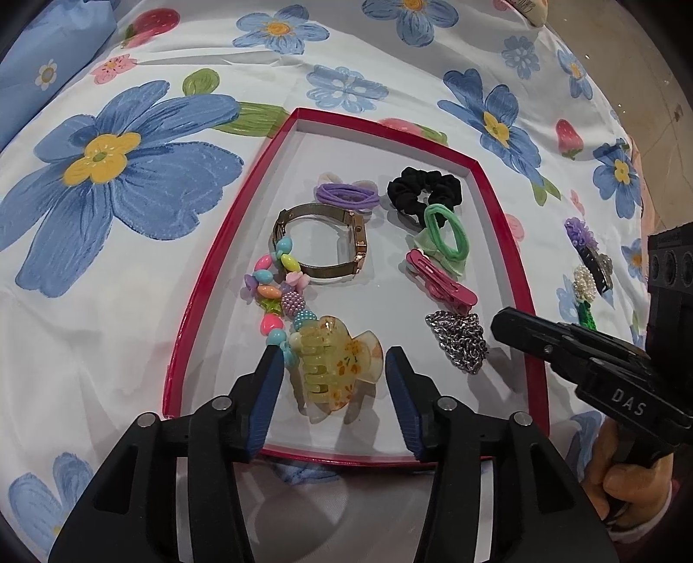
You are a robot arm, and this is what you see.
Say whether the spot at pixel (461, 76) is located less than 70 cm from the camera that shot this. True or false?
true
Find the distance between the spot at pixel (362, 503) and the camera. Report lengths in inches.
about 3.7 in
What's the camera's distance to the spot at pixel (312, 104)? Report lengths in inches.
about 10.3 in
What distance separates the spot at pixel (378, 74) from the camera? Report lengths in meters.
about 0.297 m
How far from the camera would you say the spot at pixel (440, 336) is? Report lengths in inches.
about 6.0 in
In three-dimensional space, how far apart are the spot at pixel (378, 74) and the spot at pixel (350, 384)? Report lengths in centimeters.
about 40.1 cm
